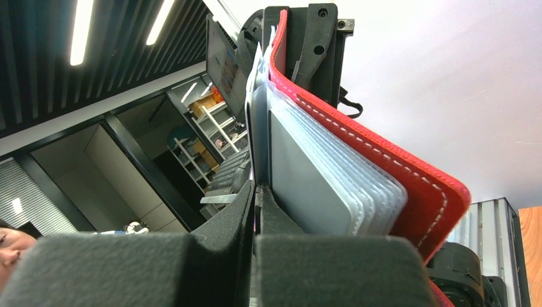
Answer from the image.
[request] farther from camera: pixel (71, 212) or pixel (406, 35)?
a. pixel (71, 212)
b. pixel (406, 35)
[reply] a. pixel (71, 212)
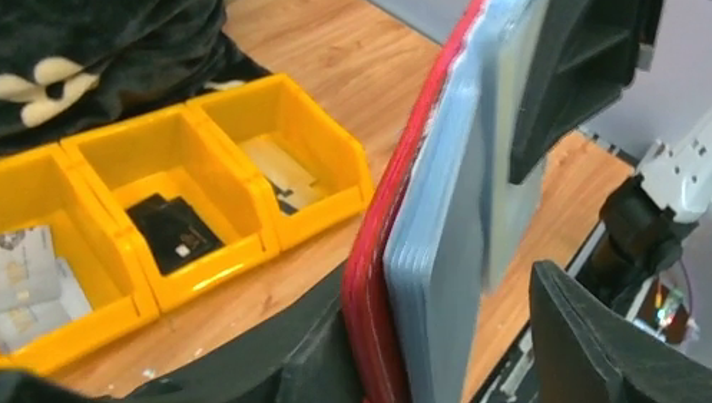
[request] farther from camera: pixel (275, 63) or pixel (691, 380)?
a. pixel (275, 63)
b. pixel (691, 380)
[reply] a. pixel (275, 63)
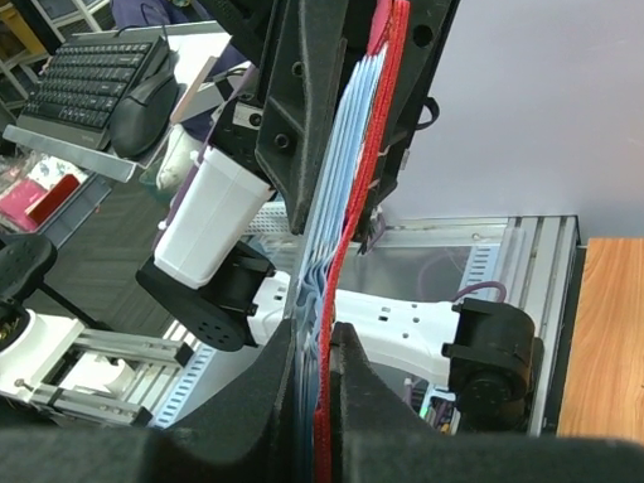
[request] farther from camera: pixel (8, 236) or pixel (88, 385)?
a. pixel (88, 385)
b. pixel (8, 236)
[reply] b. pixel (8, 236)
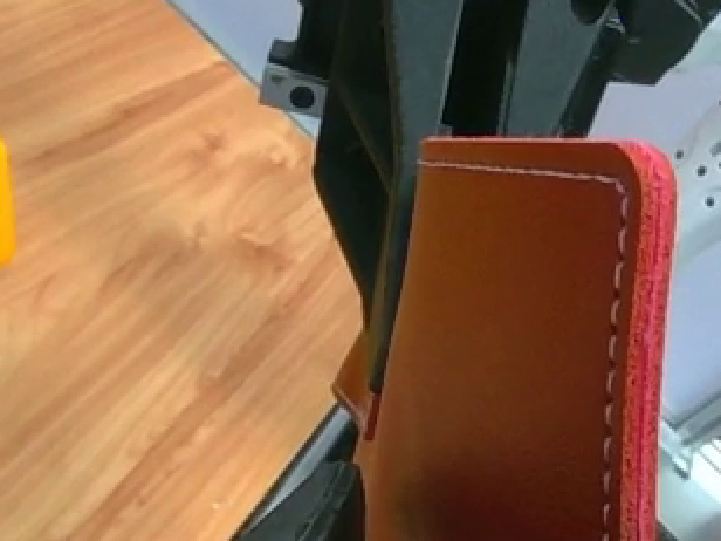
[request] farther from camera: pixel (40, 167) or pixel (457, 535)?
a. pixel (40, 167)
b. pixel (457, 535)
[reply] a. pixel (40, 167)
